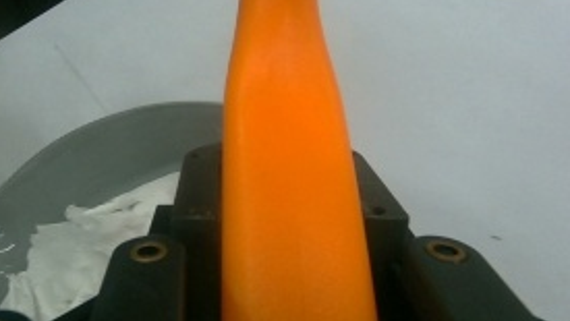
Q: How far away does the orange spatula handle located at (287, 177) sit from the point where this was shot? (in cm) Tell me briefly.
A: 8 centimeters, roughly.
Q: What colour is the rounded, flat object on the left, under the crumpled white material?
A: The rounded, flat object on the left is grey.
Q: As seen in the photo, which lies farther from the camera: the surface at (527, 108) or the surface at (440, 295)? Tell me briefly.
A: The surface at (527, 108) is further away.
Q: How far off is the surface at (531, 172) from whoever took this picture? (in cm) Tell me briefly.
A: It's roughly 20 centimeters from the lens.
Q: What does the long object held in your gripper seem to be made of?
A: It seems to be made of smooth plastic.
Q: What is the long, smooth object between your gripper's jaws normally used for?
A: Holding a tool by hand
